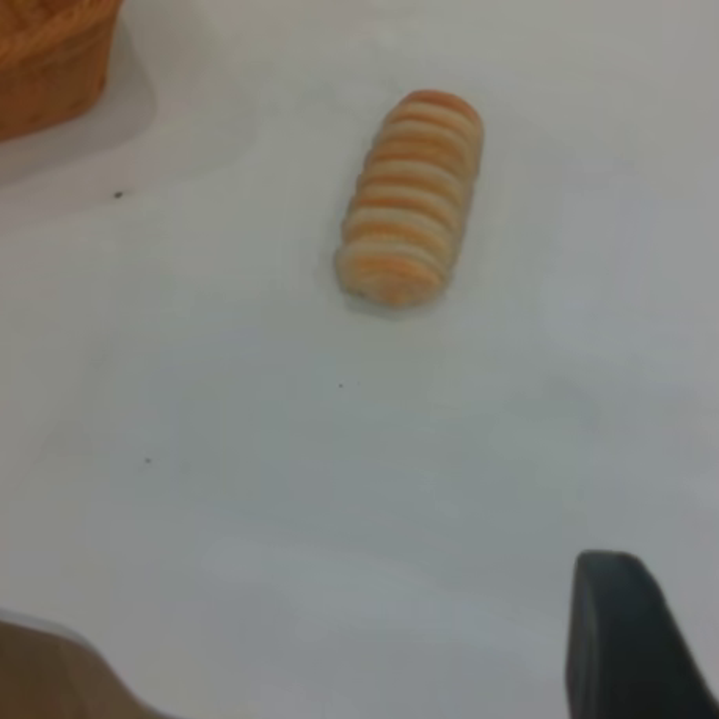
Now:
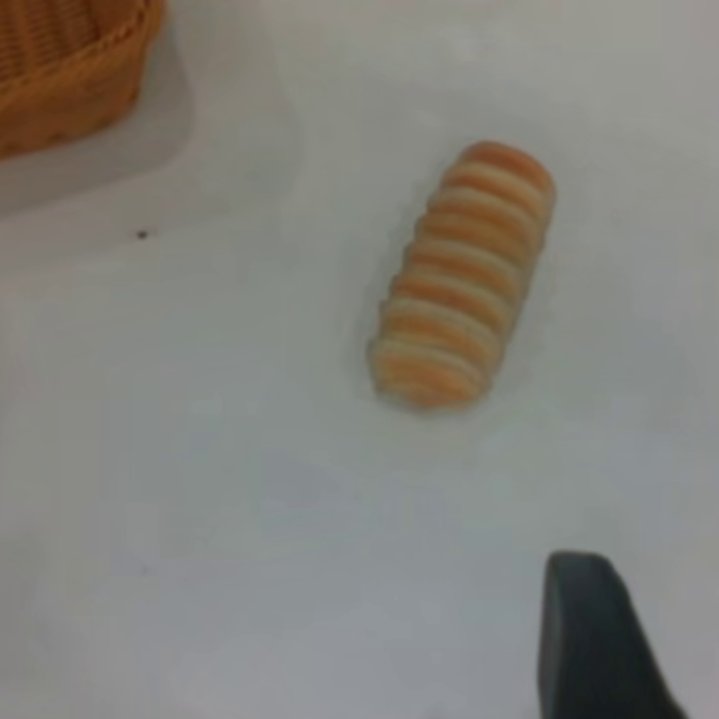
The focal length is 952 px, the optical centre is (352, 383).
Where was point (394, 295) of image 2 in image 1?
[353, 211]
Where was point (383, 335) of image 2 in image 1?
[347, 242]
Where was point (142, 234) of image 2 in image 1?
[118, 195]
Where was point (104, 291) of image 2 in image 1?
[89, 241]
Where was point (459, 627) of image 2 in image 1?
[448, 484]
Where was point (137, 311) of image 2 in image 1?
[121, 255]
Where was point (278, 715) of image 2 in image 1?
[289, 574]
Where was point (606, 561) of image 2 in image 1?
[574, 417]
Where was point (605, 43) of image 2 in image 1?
[508, 26]
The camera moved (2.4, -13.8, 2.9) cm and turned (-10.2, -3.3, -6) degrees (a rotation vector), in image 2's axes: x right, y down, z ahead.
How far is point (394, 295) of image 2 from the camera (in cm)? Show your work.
Same point in image 1: (353, 211)
Lens distortion: small
Corrected for the turn = (353, 211) rotated by (10.2, 3.3, 6) degrees = (438, 32)
Disparity in y = 32 - 295 = -263 px
Pixels from centre = 32 - 383 = -351 px
Depth = (focal length · move down - pixels from centre · move ahead) / disparity = (952 · (-13.8) - (-351) · 2.9) / (-263) = (-13137.6 - (-1017.9)) / (-263) = -12119.7 / (-263) = 46.1 cm
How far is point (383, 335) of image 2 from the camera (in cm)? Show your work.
Same point in image 1: (347, 242)
Lens distortion: small
Corrected for the turn = (347, 242) rotated by (10.2, 3.3, 6) degrees = (428, 65)
Disparity in y = 65 - 335 = -270 px
Pixels from centre = 65 - 383 = -318 px
Depth = (focal length · move down - pixels from centre · move ahead) / disparity = (952 · (-13.8) - (-318) · 2.9) / (-270) = (-13137.6 - (-922.2)) / (-270) = -12215.4 / (-270) = 45.2 cm
